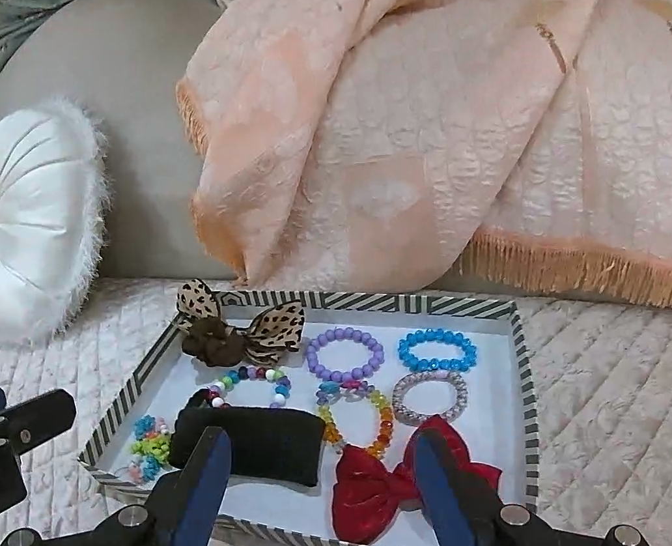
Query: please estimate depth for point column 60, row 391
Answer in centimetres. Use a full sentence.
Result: Seen from the camera, point column 60, row 391 lies at a depth of 13.8cm.
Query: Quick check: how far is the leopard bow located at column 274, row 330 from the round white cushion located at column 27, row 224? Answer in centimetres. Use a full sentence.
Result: The 3D distance between the leopard bow located at column 274, row 330 and the round white cushion located at column 27, row 224 comes to 37.1cm.
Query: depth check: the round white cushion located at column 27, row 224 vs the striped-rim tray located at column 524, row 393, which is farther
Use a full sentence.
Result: Measured from the camera, the farther of the round white cushion located at column 27, row 224 and the striped-rim tray located at column 524, row 393 is the round white cushion.
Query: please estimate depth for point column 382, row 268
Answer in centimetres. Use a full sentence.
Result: Looking through the camera, point column 382, row 268 is about 40.9cm away.
